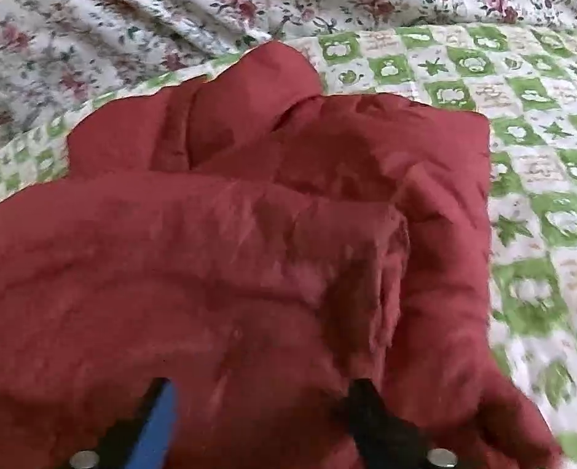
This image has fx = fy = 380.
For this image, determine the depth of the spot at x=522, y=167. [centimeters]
Approximately 22.3 cm.
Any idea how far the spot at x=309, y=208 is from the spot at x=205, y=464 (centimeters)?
Around 11.2 cm.
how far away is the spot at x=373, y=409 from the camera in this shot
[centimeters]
Its depth is about 9.4 cm.
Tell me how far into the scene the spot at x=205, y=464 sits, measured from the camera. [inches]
Around 5.0 in.
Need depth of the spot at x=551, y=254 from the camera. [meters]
Around 0.175 m.
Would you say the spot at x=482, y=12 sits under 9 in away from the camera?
No
